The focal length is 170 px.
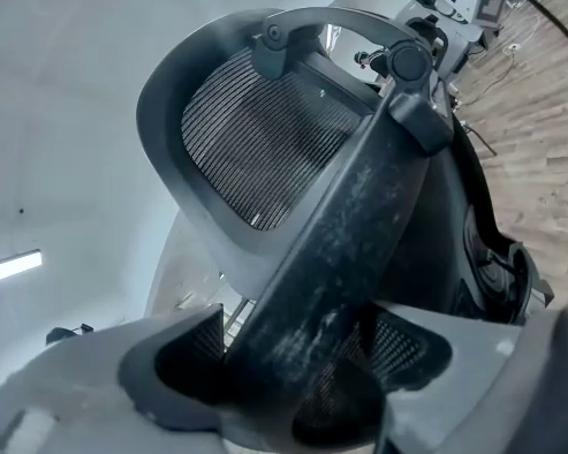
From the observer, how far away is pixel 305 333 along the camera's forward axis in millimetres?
82

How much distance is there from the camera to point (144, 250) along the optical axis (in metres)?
1.921

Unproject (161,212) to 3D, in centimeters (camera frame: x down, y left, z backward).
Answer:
(-15.1, 142.3, -178.8)

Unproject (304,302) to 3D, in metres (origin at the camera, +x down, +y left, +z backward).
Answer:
(0.037, -0.010, -0.082)

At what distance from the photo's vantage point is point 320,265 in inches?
3.27

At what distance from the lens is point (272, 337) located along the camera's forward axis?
8.0cm

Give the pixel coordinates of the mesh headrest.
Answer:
(259, 136)

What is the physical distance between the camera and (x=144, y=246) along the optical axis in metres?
1.907

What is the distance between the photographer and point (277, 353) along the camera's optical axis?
8.1 centimetres

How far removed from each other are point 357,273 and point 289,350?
54 mm

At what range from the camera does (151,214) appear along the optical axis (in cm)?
180.3

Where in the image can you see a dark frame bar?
[341, 227]

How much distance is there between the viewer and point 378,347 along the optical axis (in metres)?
0.084
